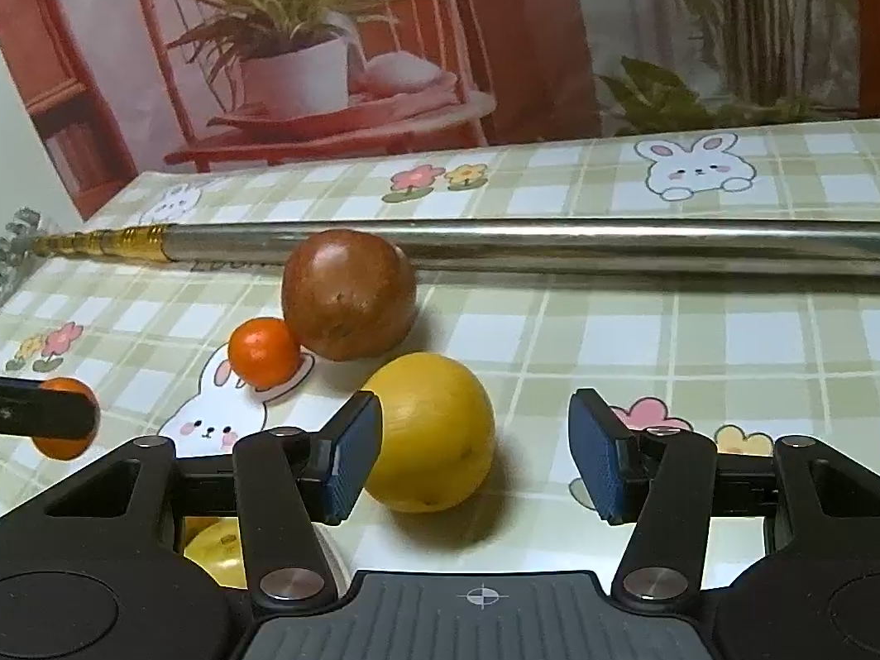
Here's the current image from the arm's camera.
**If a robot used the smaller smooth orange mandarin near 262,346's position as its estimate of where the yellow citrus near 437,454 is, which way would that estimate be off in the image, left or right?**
Left

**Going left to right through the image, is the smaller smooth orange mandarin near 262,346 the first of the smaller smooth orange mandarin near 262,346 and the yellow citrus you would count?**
Yes

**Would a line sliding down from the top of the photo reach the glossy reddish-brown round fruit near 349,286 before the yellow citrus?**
Yes

